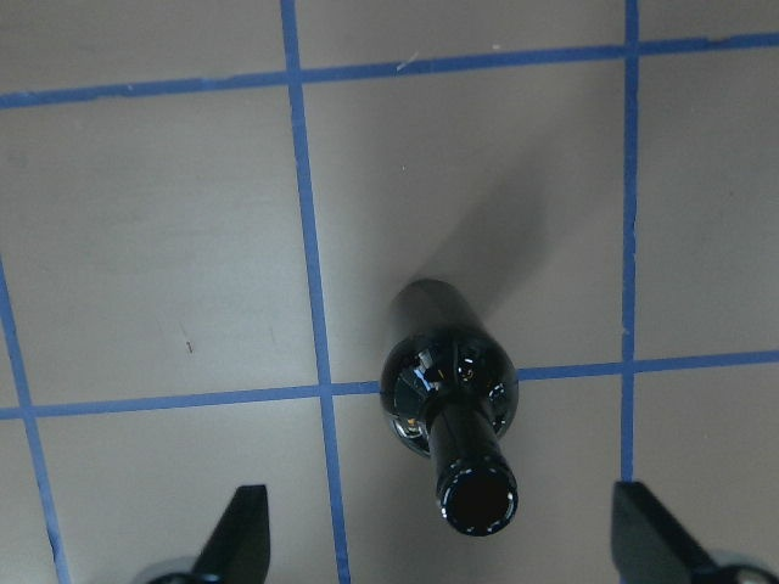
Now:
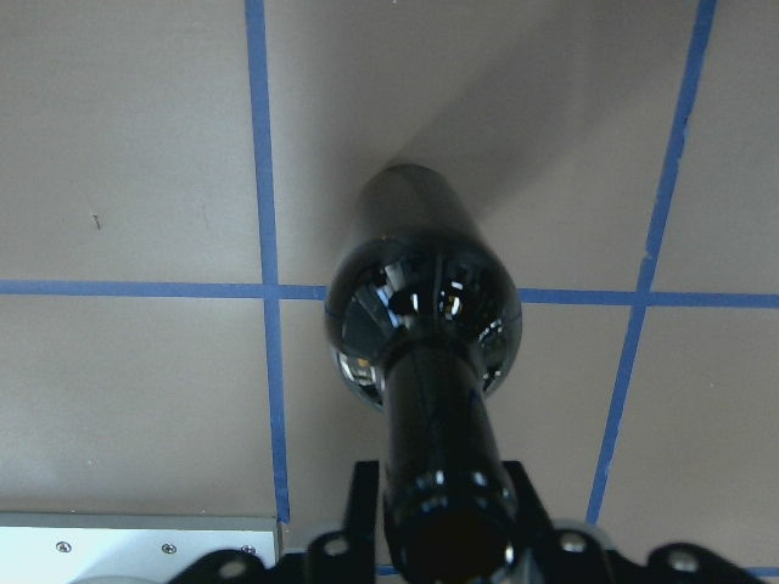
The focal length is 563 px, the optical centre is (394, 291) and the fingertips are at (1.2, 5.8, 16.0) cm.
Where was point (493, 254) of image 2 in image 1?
[493, 339]
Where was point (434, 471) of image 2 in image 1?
[461, 459]
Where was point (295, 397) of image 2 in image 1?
[350, 482]
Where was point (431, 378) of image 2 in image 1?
[454, 414]
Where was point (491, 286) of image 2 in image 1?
[493, 360]
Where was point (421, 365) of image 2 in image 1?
[447, 408]
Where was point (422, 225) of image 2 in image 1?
[441, 323]
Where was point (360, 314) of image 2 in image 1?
[405, 388]
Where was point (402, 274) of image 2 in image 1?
[430, 356]
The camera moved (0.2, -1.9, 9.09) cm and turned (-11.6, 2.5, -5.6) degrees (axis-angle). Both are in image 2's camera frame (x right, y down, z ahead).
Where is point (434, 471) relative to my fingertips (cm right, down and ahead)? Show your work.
Match in image 1: (461, 459)
Lens distortion: small
With the camera's turn undone = (461, 459) rotated by (11.6, -2.5, 5.6) degrees = (423, 344)
Parallax in y = 344 − 471 = -127 px
Pixels from centre = 344 − 291 = 53 px
Depth = (focal length × move down − pixels from centre × move ahead) ÷ parallax = (563 × (-1.9) − 53 × 9.09) ÷ (-127) = (-1069.7 − 481.77) ÷ (-127) = -1551.47 ÷ (-127) = 12.2 cm
Right of the camera = (x − centre x) × depth ÷ focal length = (434 − 394) × 12.2 ÷ 563 = 0.9 cm
Down from the camera = (y − centre y) × depth ÷ focal length = (471 − 291) × 12.2 ÷ 563 = 3.9 cm
From the fingertips = (right, down, depth) − fingertips = (0.9, 3.9, 12.2) − (1.2, 5.8, 16.0) = (-0.3, -1.9, -3.8) cm
Would closing now pinch that exact spot? no
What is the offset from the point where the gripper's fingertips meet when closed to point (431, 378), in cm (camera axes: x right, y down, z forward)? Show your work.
Match in image 1: (454, 414)
Lens distortion: small
With the camera's turn undone = (454, 414) rotated by (11.6, -2.5, 5.6) degrees = (422, 302)
Parallax in y = 302 − 378 = -76 px
Pixels from centre = 302 − 291 = 11 px
Depth = (focal length × move down − pixels from centre × move ahead) ÷ parallax = (563 × (-1.9) − 11 × 9.09) ÷ (-76) = (-1069.7 − 99.99) ÷ (-76) = -1169.69 ÷ (-76) = 15.4 cm
Right of the camera = (x − centre x) × depth ÷ focal length = (431 − 394) × 15.4 ÷ 563 = 1.0 cm
Down from the camera = (y − centre y) × depth ÷ focal length = (378 − 291) × 15.4 ÷ 563 = 2.4 cm
From the fingertips = (right, down, depth) − fingertips = (1.0, 2.4, 15.4) − (1.2, 5.8, 16.0) = (-0.2, -3.4, -0.6) cm
Would closing now pinch that exact spot? no
